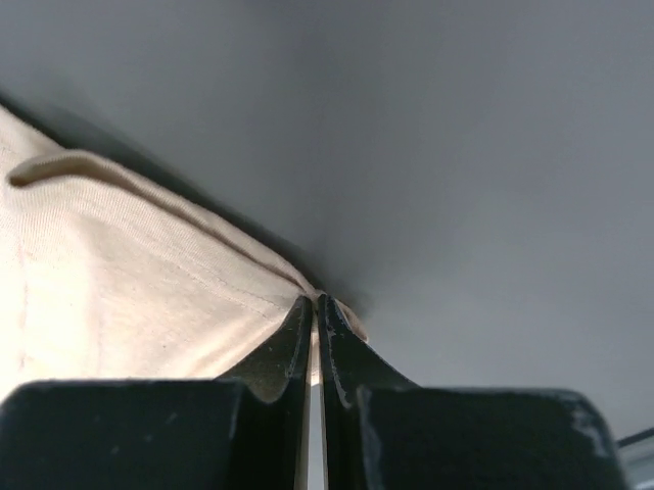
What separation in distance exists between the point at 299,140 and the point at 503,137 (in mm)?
55

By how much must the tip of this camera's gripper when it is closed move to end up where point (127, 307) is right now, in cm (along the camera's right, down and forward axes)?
(-7.5, 0.3, 0.8)

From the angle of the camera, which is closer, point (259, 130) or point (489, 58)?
point (489, 58)

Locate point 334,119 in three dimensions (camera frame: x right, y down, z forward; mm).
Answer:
(2, -35, 108)

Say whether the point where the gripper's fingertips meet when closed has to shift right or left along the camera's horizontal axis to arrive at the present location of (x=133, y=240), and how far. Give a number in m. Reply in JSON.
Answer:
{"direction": "left", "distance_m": 0.063}

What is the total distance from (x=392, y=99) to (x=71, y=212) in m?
0.109

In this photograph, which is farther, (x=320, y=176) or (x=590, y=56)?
(x=320, y=176)

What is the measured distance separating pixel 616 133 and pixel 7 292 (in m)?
0.217

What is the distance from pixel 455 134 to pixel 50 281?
0.155 m

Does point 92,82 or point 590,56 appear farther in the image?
point 92,82

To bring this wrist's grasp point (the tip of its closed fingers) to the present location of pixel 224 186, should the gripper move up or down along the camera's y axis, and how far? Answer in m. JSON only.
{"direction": "up", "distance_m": 0.040}

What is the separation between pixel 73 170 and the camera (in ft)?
0.405

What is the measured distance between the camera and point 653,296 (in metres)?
0.128

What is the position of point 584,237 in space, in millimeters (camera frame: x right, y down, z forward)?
(77, -3, 119)

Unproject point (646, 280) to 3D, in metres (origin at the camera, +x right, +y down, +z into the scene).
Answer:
(0.101, 0.010, 0.125)

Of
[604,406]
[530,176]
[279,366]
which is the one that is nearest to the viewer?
[279,366]

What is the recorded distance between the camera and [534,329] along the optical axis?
145 mm

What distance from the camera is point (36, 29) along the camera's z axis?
0.105 m

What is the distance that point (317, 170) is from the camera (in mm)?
119

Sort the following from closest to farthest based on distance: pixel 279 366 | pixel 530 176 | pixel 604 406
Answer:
pixel 279 366 < pixel 530 176 < pixel 604 406

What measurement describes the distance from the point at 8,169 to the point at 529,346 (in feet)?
0.629

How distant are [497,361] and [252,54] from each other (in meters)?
0.141

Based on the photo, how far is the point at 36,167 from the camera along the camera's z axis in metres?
0.123

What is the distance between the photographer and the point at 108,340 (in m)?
0.172

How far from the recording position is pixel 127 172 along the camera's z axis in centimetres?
12.3

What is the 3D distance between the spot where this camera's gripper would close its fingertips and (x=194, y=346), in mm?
58

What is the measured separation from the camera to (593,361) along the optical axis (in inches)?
5.95
